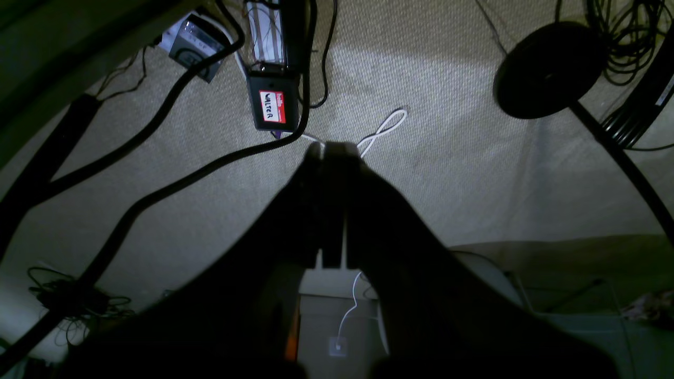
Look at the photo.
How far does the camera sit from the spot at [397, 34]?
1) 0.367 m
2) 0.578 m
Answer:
2)
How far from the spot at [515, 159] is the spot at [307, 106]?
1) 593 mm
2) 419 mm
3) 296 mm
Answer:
1)
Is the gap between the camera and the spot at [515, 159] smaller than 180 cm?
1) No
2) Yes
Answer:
2)
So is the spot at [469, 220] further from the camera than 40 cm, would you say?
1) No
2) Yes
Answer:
2)
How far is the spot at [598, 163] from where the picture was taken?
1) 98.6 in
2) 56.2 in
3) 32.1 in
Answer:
3)
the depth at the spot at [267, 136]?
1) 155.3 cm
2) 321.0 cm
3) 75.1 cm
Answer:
3)
